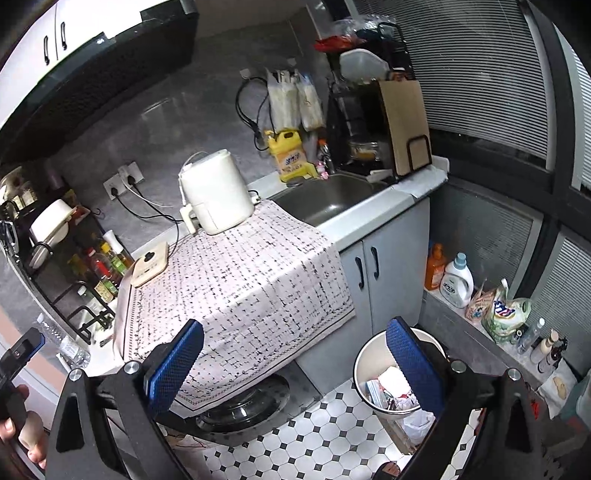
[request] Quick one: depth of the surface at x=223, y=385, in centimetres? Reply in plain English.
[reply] I'd say 54.5 cm.
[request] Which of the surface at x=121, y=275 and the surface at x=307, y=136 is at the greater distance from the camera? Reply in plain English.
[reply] The surface at x=307, y=136 is the more distant one.
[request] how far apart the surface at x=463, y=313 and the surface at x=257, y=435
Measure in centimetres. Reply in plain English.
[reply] Somewhere around 119.1 cm.
